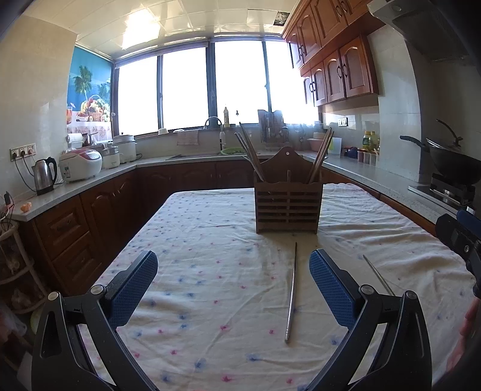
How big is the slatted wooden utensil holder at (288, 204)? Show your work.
Physical span ≈ 19.1 cm
Edges: (288, 146), (288, 231)
Span in the image = 231 - 146 = 85 px
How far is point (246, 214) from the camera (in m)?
0.503
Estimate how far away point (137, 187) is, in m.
1.505
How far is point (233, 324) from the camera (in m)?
0.188
